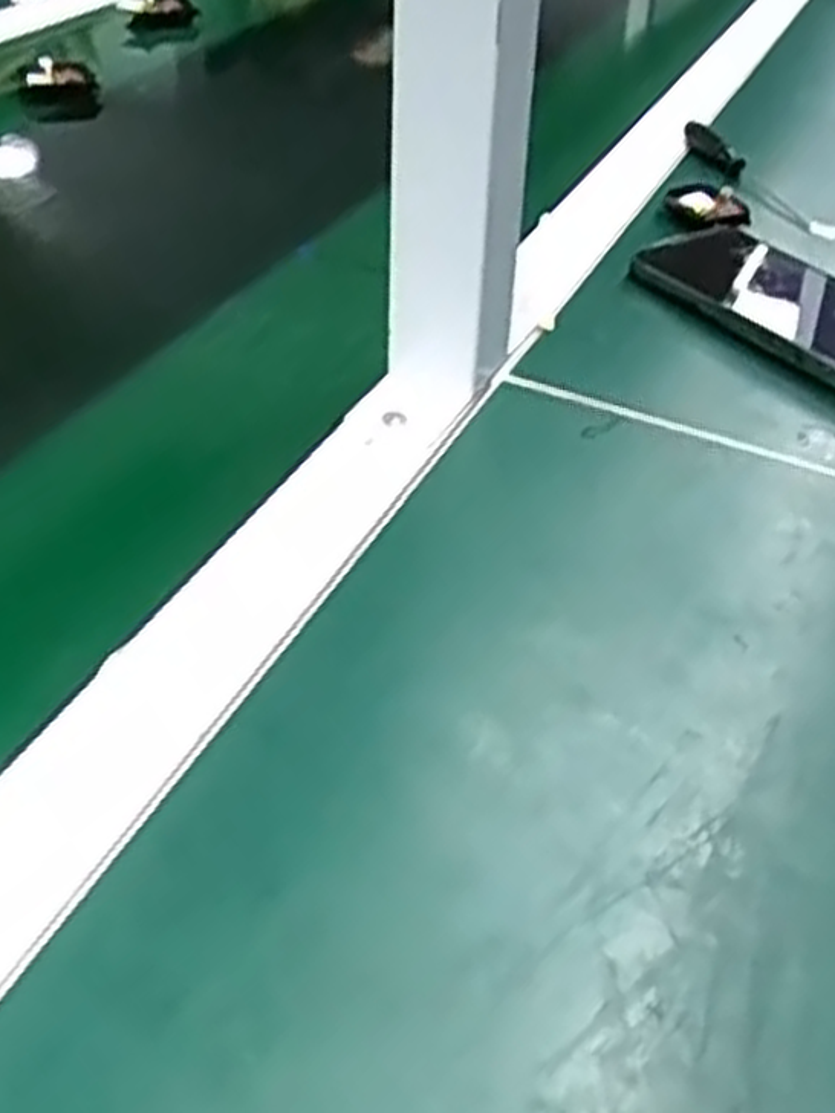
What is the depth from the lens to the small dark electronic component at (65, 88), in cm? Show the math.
Edges: (19, 88), (100, 88)
True span across the line of sight: about 5.0 cm
Span in the image = 100 - 19 = 81 px
Focal length: about 1190 px
Depth = focal length * true span / span in the image = 1190 * 5.0 / 81 = 73.5 cm
